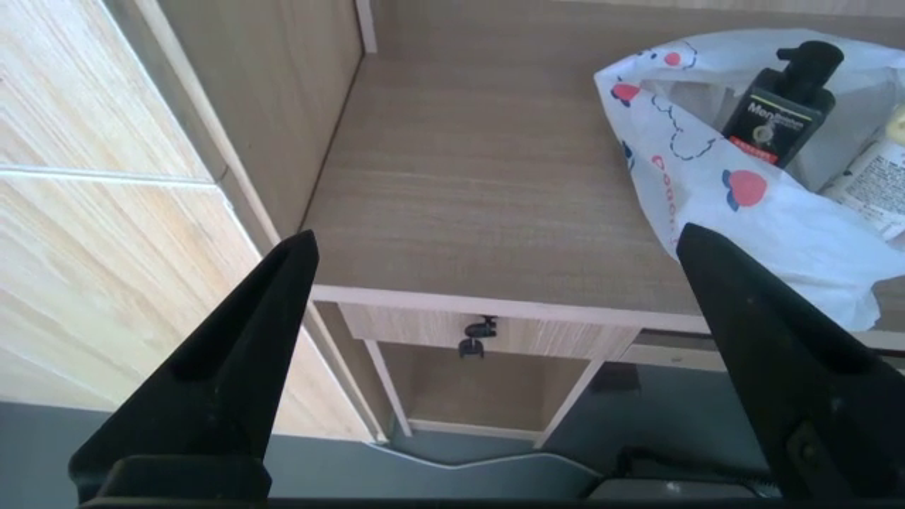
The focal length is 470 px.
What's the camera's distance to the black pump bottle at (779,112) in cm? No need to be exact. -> roughly 38 cm
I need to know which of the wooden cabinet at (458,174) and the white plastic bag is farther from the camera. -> the wooden cabinet
